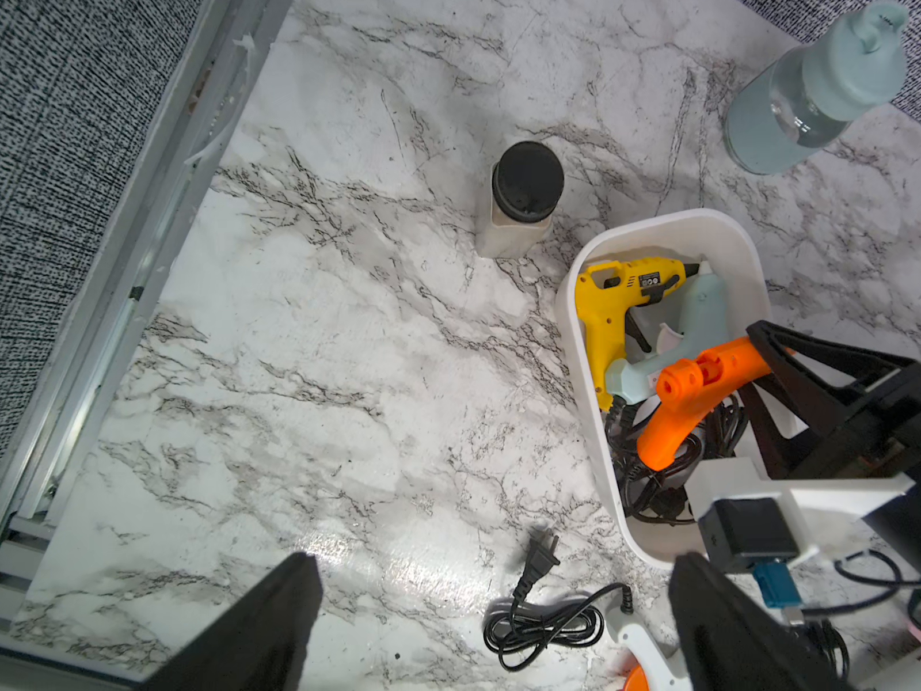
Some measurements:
Q1. Compared with 150 mm, is the teal bottle wider?
A1. Nope

Q2. Using the wrist camera's axes, express the position of the plug located at (543, 559) relative to the white storage box located at (700, 234) as left/right, up/down and forward/back distances.
A2. 123 mm left, 250 mm down, 15 mm forward

Q3. Which 3D move takes the plug located at (543, 559) to the teal bottle located at (834, 78), stated as camera left/right, up/down and forward/back distances?
A3. 201 mm right, 345 mm up, 47 mm back

